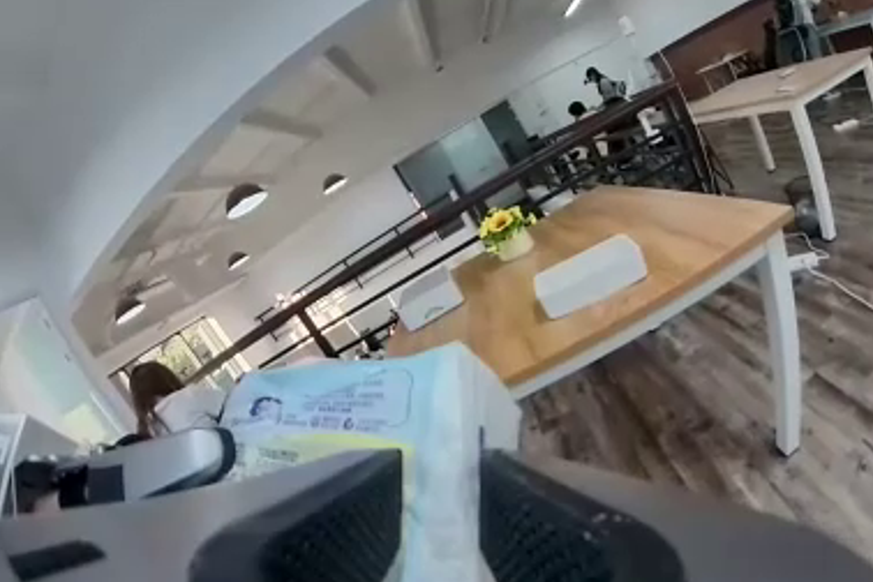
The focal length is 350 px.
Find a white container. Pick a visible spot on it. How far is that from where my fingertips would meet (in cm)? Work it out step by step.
Where the fingertips would meet: pixel (416, 441), depth: about 10.7 cm
White container: pixel (606, 266), depth: about 62.4 cm
Ahead = object depth - fingertip depth = 62.4 - 10.7 = 51.7 cm
Right of the fingertips: about 32.7 cm
Down from the fingertips: about -7.4 cm
Straight-line distance = sqrt(ahead^2 + right^2 + down^2) = sqrt(51.7^2 + 32.7^2 + (-7.4)^2) = 61.6 cm
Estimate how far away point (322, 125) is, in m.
6.065
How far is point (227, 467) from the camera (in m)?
0.135
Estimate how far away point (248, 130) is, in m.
4.709
